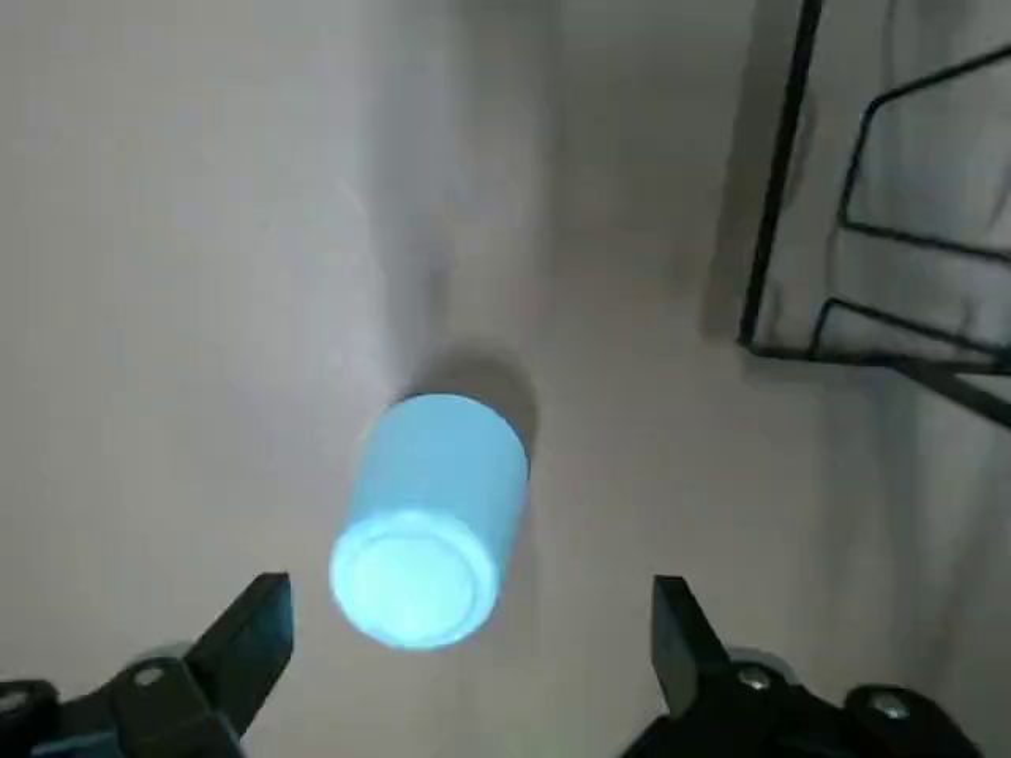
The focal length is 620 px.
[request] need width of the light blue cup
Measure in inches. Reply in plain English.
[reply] 2.2 inches
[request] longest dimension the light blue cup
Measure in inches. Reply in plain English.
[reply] It comes to about 3.8 inches.
